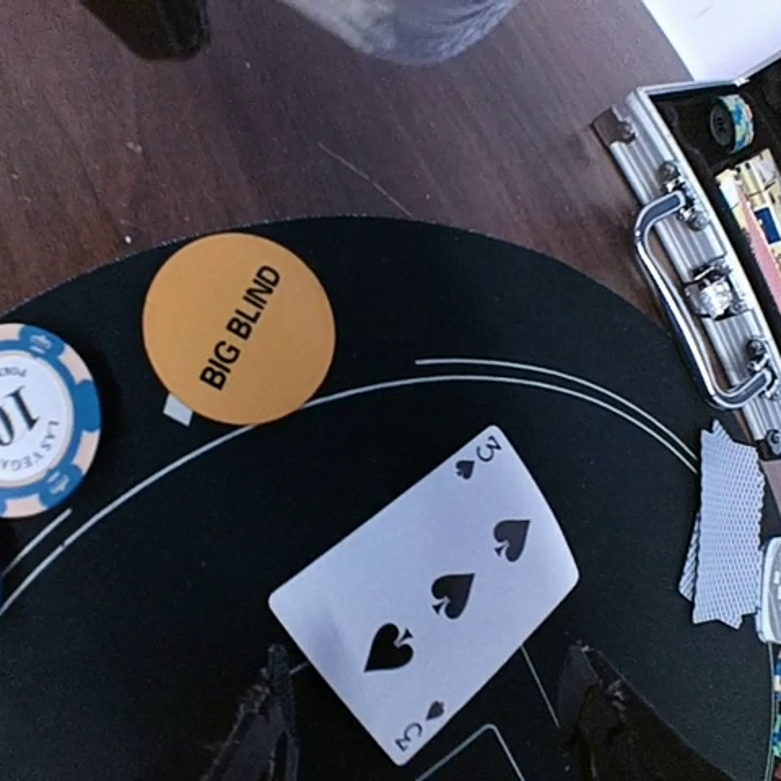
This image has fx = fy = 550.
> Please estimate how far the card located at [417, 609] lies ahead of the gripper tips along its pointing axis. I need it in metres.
0.041m forward.
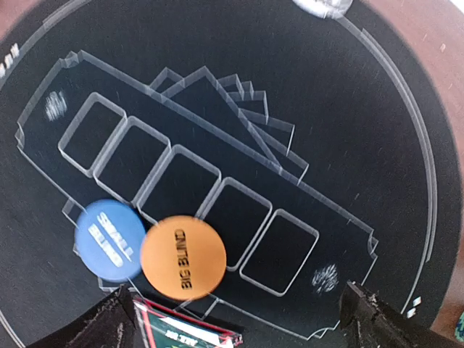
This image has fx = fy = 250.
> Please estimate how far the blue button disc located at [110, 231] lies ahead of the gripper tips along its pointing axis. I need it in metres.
0.042m forward.
